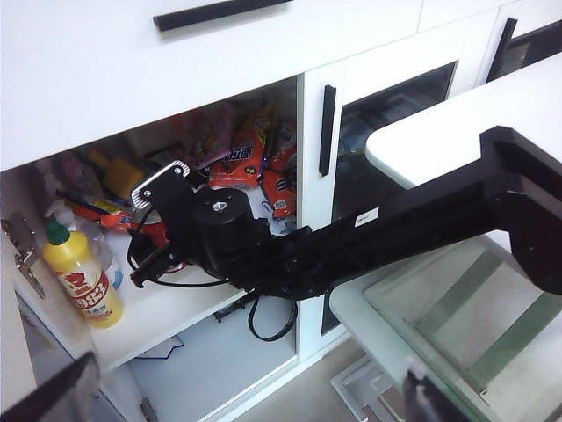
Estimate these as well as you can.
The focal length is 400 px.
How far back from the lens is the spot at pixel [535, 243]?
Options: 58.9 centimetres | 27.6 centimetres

27.6 centimetres

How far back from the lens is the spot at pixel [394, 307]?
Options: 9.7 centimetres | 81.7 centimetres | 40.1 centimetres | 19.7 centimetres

81.7 centimetres

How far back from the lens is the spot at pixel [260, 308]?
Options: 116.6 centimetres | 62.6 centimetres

116.6 centimetres

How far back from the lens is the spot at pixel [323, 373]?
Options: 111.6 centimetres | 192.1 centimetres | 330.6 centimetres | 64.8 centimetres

111.6 centimetres

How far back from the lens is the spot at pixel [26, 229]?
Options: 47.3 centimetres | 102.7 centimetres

47.3 centimetres

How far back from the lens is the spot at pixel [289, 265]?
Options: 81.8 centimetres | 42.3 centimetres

42.3 centimetres

